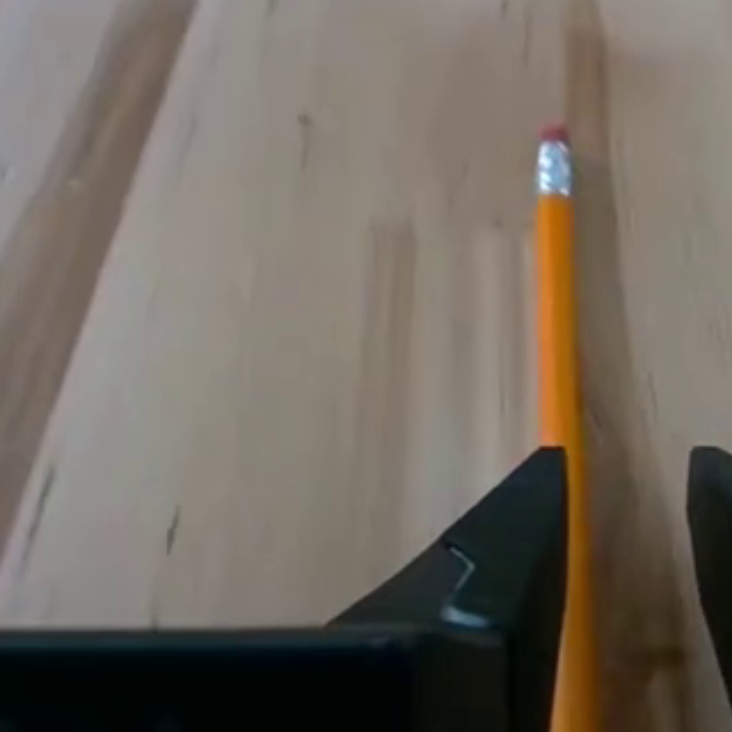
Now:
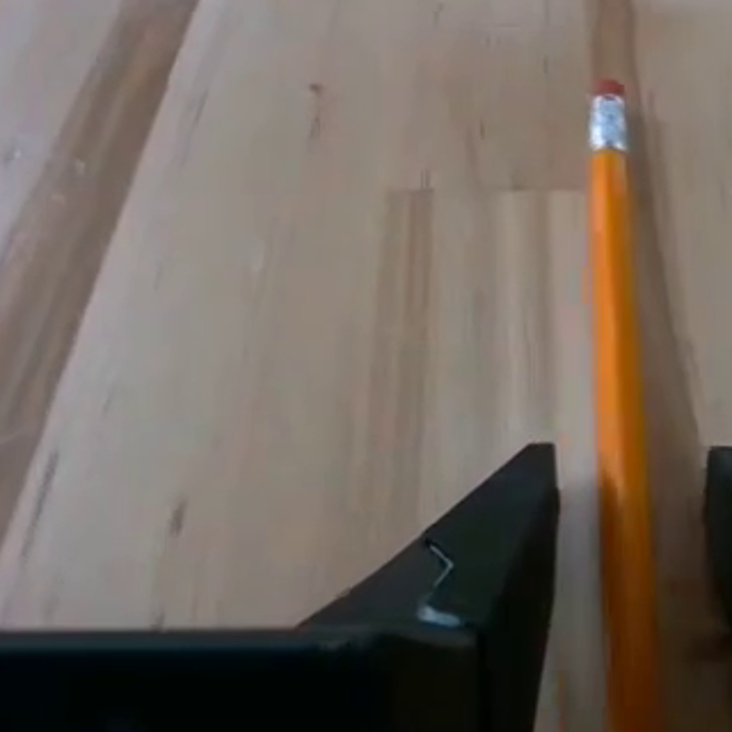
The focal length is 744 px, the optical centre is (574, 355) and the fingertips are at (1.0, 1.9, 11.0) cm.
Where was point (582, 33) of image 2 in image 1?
[558, 78]
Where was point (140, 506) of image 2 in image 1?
[136, 515]
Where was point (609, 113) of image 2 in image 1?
[555, 159]
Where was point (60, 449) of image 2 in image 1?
[59, 457]
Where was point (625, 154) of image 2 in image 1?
[569, 199]
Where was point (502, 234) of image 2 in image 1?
[481, 270]
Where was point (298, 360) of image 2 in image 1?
[288, 381]
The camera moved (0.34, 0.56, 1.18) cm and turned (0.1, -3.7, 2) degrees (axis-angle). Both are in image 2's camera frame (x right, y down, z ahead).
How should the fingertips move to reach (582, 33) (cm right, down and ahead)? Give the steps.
Same point in image 1: (558, 78)
Lens distortion: small
With the camera's turn undone = (558, 78) rotated by (-0.1, 3.7, -2) degrees = (596, 79)
Disparity in y = 79 - 33 = 46 px
Pixels from centre = 79 - 355 = -276 px
Depth = (focal length × move down - pixels from centre × move ahead) / disparity = (744 × 0.56 - (-276) × 1.18) / 46 = (416.64 - (-325.68)) / 46 = 742.32 / 46 = 16.1 cm
Right of the camera = (x - centre x) × depth / focal length = (582 - 574) × 16.1 / 744 = 0.2 cm
Down from the camera = (y - centre y) × depth / focal length = (33 - 355) × 16.1 / 744 = -7.0 cm
Offset = (right, down, depth) - fingertips = (0.2, -7.0, 16.1) - (1.0, 1.9, 11.0) = (-0.8, -8.9, 5.1) cm
Between the fingers? no
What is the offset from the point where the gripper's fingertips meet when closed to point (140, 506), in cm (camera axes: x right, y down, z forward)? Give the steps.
Same point in image 1: (136, 515)
Lens distortion: small
With the camera's turn undone = (136, 515) rotated by (-0.1, 3.7, -2) degrees = (204, 525)
Disparity in x = 204 - 140 = 64 px
Pixels from centre = 204 - 574 = -370 px
Depth = (focal length × move right - pixels from centre × move ahead) / disparity = (744 × 0.34 - (-370) × 1.18) / 64 = (252.96 - (-436.6)) / 64 = 689.56 / 64 = 10.8 cm
Right of the camera = (x - centre x) × depth / focal length = (140 - 574) × 10.8 / 744 = -6.3 cm
Down from the camera = (y - centre y) × depth / focal length = (506 - 355) × 10.8 / 744 = 2.2 cm
Offset = (right, down, depth) - fingertips = (-6.3, 2.2, 10.8) - (1.0, 1.9, 11.0) = (-7.3, 0.3, -0.2) cm
Between the fingers? no
